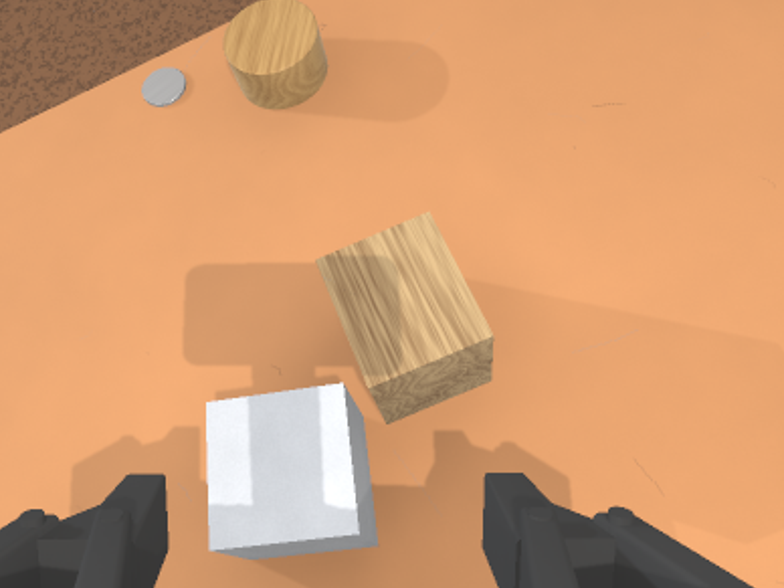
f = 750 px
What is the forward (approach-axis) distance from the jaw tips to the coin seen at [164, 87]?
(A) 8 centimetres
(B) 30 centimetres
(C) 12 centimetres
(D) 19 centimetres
D
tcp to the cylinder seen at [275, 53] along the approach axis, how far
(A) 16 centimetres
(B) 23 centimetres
A
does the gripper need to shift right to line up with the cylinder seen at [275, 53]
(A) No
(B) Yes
A
